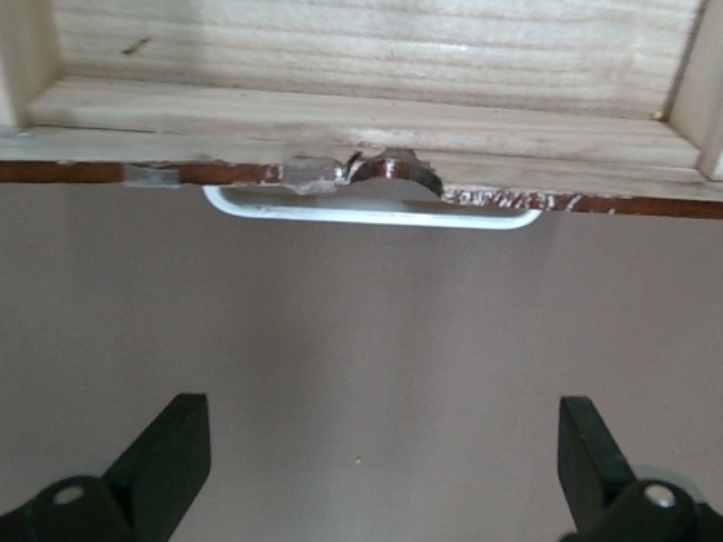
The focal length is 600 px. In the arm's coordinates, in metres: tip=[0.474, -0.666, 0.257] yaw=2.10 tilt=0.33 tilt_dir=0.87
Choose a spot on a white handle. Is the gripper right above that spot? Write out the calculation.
White handle: pixel (331, 208)
Spot straight below the gripper: (365, 226)
Error right in the picture ≈ -0.015 m
Error up in the picture ≈ 0.010 m
Picture right, in the arm's axes = (cos(yaw), sin(yaw)) = (cos(2.10), sin(2.10)) = (-0.505, 0.863)
Picture up, in the arm's axes = (-sin(yaw), cos(yaw)) = (-0.863, -0.505)
Move = error right * picture right + error up * picture up = -0.015 * (-0.505, 0.863) + 0.010 * (-0.863, -0.505) = (-0.001, -0.018) m
New position = tip + move = (0.474, -0.666) + (-0.001, -0.018) = (0.473, -0.684) m
Length of the move = sqrt((-0.001)^2 + (-0.018)^2) = 0.018 m
Lined up (within 0.02 m)? 0.018 < 0.02, so yes
